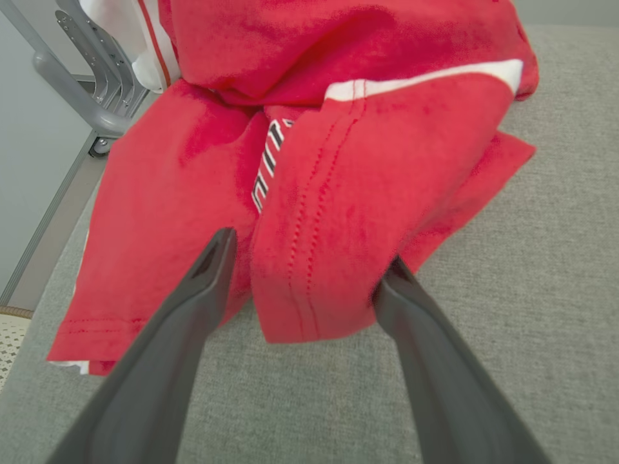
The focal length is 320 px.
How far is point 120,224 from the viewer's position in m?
0.132

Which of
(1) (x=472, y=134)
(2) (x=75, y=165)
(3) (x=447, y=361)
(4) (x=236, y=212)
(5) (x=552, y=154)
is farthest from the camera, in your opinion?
(2) (x=75, y=165)

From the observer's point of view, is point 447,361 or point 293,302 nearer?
point 447,361

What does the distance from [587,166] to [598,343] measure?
0.290 ft

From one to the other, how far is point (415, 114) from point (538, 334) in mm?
104

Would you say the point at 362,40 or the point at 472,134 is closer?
the point at 472,134

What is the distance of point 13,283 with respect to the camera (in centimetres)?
47.3

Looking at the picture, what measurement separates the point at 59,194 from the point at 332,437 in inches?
25.16

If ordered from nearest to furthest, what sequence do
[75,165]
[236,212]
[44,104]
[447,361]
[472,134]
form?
[447,361], [472,134], [236,212], [44,104], [75,165]

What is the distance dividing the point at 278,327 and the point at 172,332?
0.144ft

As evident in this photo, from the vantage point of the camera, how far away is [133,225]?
0.413ft

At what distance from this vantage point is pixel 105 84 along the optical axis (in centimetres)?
60.2

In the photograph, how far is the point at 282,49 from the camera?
0.379 feet

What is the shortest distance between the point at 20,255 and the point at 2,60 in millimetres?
301

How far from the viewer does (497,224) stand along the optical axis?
0.154 m

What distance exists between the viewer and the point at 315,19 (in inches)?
4.31

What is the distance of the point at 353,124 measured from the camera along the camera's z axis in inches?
3.80

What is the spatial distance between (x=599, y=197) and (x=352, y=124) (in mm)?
140

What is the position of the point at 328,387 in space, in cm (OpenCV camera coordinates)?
(0.8, 6.4, 13.1)

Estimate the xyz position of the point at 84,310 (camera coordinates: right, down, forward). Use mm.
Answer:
(-99, 35, 131)

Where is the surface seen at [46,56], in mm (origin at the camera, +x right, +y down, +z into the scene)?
(-421, -282, 452)

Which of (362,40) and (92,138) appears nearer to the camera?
(362,40)

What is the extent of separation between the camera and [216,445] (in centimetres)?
12.5
